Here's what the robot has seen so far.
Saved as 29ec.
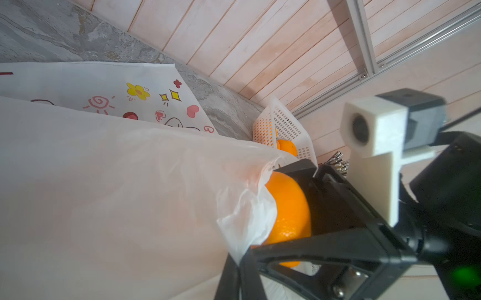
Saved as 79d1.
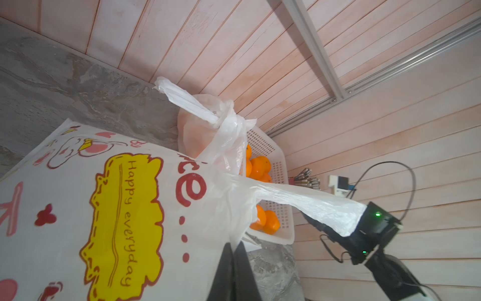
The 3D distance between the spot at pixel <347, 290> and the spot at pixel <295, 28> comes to 84.7 cm.
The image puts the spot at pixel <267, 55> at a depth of 49.2 cm.
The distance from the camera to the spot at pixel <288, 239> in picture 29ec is 12.4 cm.
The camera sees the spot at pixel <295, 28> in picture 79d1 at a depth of 43.9 cm.
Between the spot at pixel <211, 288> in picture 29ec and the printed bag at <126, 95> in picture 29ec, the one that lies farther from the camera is the printed bag at <126, 95> in picture 29ec.
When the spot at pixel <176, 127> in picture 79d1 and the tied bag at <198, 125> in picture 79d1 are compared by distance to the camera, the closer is the tied bag at <198, 125> in picture 79d1.
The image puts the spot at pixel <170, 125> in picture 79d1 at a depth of 46.5 cm.
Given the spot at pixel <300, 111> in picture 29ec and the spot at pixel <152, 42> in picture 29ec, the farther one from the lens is the spot at pixel <300, 111> in picture 29ec.
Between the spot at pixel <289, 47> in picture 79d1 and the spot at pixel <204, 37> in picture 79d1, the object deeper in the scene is the spot at pixel <289, 47> in picture 79d1.
